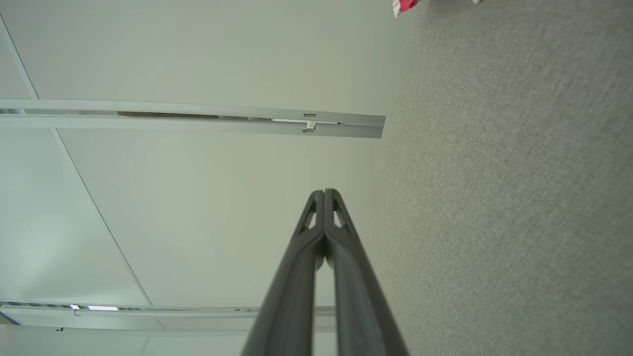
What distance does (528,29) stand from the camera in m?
0.147

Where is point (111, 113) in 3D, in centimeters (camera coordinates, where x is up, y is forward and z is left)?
(18.3, 69.4, 60.4)

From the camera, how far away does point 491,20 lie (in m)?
0.176

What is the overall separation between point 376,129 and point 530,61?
617 mm

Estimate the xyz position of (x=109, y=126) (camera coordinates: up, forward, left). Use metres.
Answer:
(0.149, 0.713, 0.626)

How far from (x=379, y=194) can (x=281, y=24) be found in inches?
18.79

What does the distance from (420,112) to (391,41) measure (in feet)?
1.456

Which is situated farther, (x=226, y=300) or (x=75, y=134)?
(x=226, y=300)

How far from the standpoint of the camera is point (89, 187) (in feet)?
2.734

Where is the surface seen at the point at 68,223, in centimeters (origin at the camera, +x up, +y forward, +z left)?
(-18.4, 91.5, 97.6)

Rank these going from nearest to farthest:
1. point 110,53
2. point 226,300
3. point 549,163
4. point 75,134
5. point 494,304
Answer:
point 549,163 → point 494,304 → point 110,53 → point 75,134 → point 226,300

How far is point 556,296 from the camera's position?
0.128 m

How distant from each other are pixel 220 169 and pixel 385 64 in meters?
0.599

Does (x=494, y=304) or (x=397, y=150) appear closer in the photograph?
(x=494, y=304)

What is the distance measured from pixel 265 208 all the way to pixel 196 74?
1.612 feet

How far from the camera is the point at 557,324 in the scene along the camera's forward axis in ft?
0.416

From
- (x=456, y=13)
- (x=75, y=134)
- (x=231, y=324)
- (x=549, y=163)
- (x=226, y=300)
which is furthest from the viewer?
(x=231, y=324)

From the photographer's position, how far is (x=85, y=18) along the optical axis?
1.839 feet

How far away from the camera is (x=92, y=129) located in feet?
2.356

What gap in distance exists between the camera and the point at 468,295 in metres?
0.191

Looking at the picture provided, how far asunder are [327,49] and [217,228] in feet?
2.486

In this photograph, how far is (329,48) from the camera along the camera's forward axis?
622mm

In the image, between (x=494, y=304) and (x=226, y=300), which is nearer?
(x=494, y=304)
